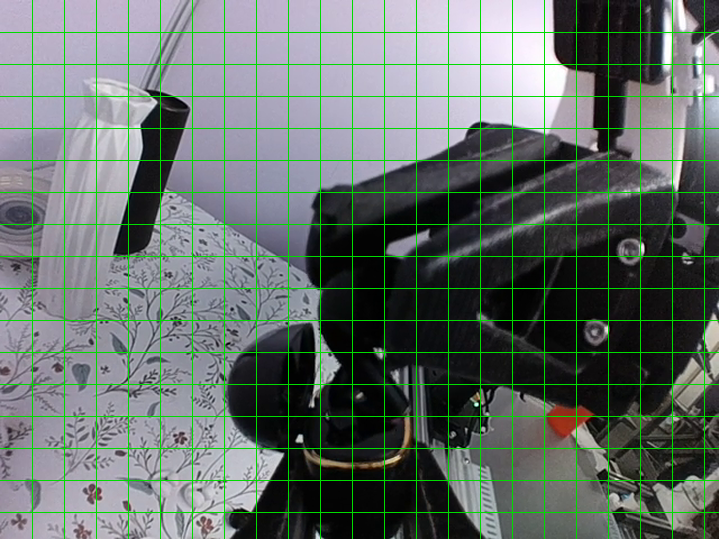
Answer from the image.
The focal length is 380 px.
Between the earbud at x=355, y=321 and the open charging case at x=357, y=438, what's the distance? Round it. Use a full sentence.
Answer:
The open charging case at x=357, y=438 lies at a distance from the earbud at x=355, y=321 of about 3 centimeters.
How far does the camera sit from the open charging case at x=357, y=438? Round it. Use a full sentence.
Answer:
In camera coordinates, the open charging case at x=357, y=438 has a depth of 7 centimeters.
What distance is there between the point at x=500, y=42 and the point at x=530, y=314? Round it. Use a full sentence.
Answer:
The point at x=500, y=42 and the point at x=530, y=314 sit about 67 centimeters from each other.
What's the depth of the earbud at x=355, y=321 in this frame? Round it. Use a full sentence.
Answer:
The estimated depth of the earbud at x=355, y=321 from the camera is 5 centimeters.
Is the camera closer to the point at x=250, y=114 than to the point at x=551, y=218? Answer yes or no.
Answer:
no
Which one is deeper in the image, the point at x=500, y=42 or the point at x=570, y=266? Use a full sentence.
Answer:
Of the point at x=570, y=266 and the point at x=500, y=42, the more distant from the viewpoint is the point at x=500, y=42.
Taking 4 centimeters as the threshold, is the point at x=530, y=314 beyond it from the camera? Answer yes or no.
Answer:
yes
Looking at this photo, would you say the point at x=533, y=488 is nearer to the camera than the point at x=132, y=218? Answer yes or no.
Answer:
no
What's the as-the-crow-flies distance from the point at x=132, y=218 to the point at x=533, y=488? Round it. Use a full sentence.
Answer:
The estimated distance from the point at x=533, y=488 to the point at x=132, y=218 is 72 centimeters.
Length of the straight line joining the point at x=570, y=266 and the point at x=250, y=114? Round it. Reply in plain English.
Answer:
Straight-line distance, the point at x=570, y=266 to the point at x=250, y=114: 70 centimeters.
